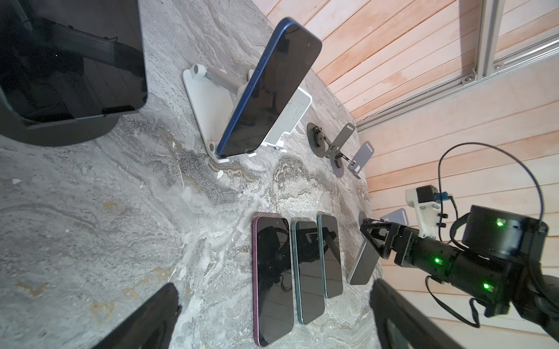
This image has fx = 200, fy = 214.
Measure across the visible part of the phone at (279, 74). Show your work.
Physical span ≈ 14.3 cm
Edge pixels: (240, 154), (303, 27)
Apparent span = √((303 − 240)² + (154 − 27)²) = 142 px
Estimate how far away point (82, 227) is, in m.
0.149
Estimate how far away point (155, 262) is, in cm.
17.8
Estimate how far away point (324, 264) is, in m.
0.373
